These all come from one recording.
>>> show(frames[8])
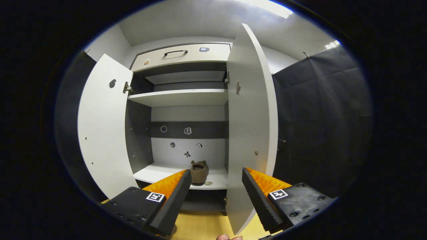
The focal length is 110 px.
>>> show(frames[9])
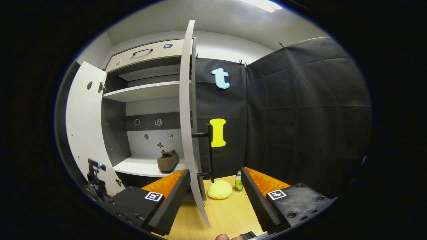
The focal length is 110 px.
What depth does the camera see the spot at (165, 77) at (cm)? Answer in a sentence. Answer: It's 62.2 cm away.
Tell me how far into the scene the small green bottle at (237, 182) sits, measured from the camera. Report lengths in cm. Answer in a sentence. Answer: That's 63.0 cm.
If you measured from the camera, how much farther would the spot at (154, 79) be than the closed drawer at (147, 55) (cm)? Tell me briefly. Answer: Roughly 26.4 cm farther from the camera.
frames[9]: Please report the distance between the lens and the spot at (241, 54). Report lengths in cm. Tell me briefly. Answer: Approximately 122.6 cm.
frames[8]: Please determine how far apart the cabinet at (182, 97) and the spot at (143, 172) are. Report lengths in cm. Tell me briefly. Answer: About 50.1 cm, straight-line.
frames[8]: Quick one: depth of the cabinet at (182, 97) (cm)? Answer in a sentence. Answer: The camera is 48.0 cm from the cabinet at (182, 97).
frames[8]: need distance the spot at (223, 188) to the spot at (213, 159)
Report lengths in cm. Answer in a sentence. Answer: I'd say 31.5 cm.
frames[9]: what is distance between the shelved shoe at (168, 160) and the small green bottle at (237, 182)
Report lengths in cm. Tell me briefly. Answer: Straight line: 50.6 cm.
